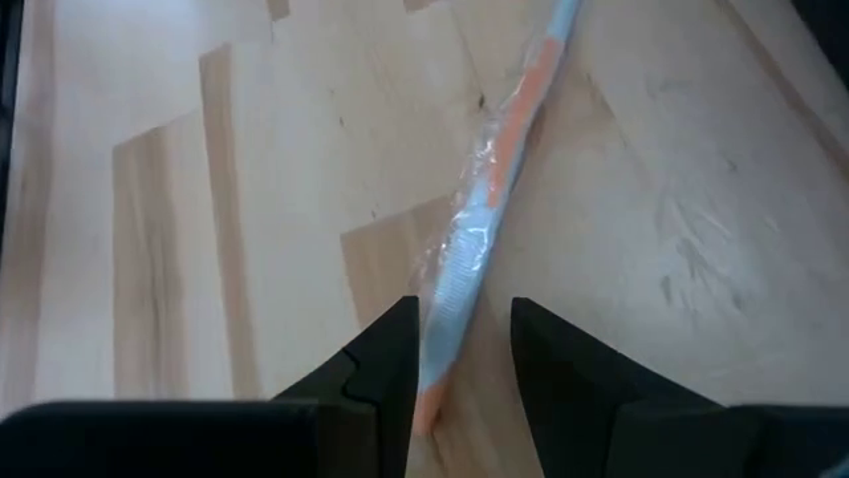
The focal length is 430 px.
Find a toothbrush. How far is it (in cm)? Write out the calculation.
Position in the image: (475, 221)
Opposite edges: (464, 205), (500, 217)
Size in pixels = √((500 − 464)² + (217 − 205)²) = 38 px
True size ≈ 1.1 cm
Distance = focal length × true size ÷ size in pixels = 430 × 1.1 ÷ 38 = 12.4 cm
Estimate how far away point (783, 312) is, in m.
0.099
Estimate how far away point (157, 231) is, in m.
0.155
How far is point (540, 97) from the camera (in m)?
0.131
